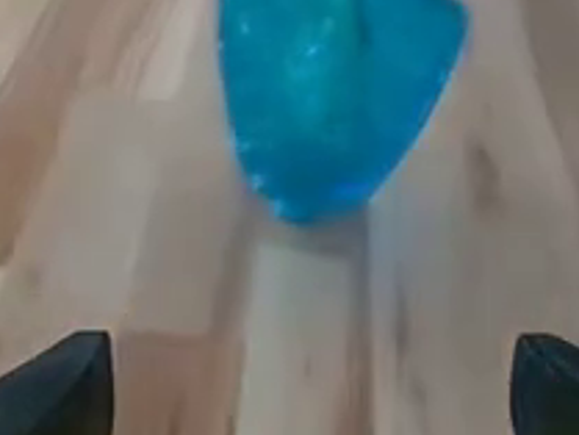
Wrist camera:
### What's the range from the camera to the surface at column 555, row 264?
about 360 mm

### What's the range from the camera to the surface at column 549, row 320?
about 337 mm

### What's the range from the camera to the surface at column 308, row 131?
about 319 mm

